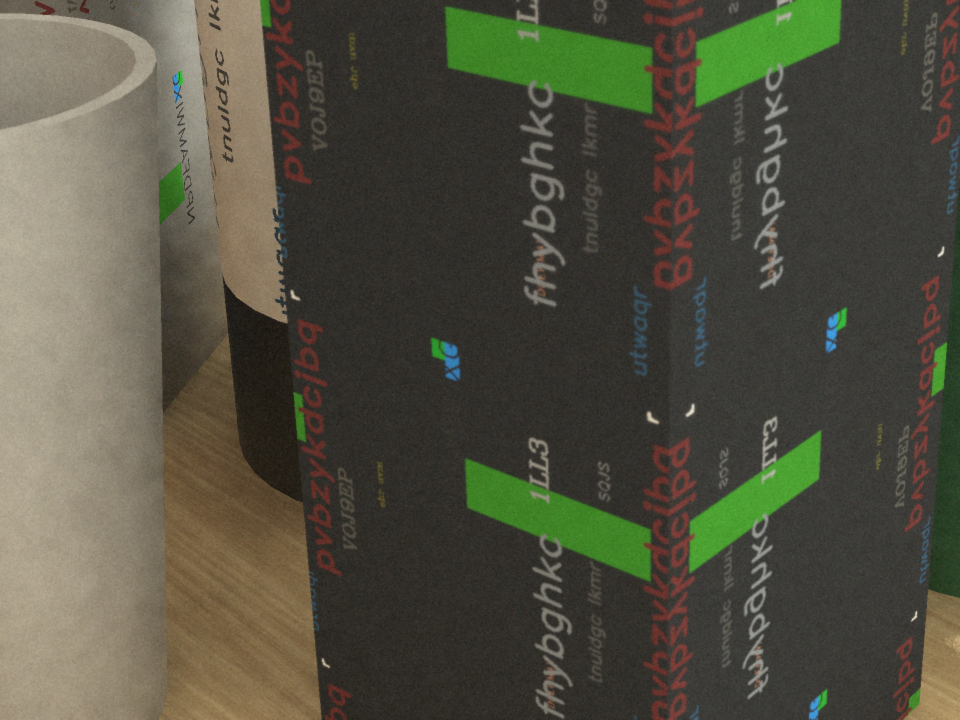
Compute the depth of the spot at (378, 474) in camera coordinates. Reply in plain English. About 11.1 inches.
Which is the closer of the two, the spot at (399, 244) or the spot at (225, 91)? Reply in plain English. Looks like the spot at (399, 244).
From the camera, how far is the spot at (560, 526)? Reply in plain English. Looks like 10.2 inches.
